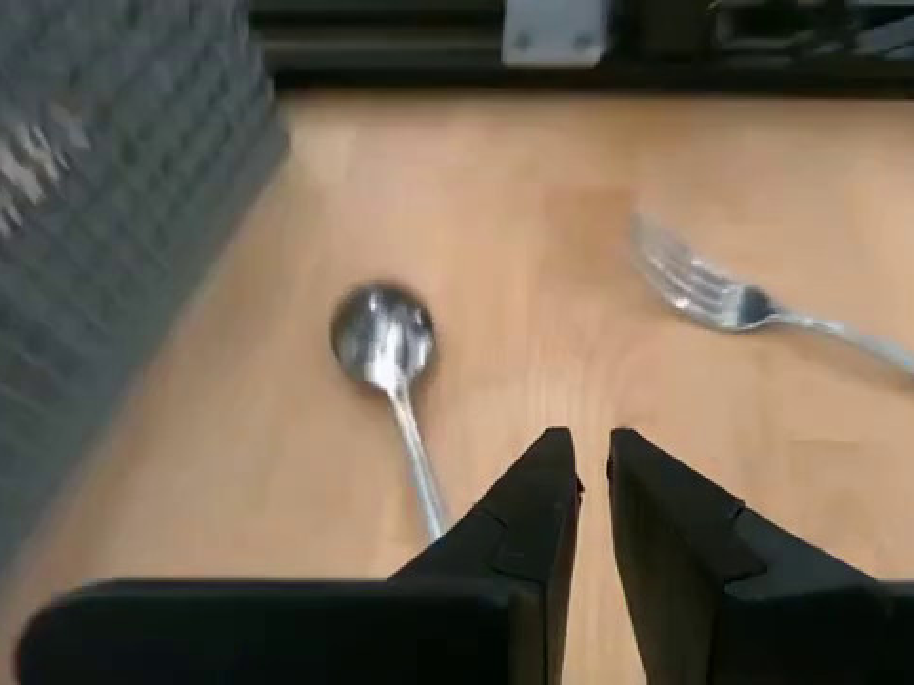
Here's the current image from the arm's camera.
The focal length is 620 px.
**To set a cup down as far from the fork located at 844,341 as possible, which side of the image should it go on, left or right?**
left

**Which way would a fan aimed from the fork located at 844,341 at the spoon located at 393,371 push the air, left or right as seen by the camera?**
left

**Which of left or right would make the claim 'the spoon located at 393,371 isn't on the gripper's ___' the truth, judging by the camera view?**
right

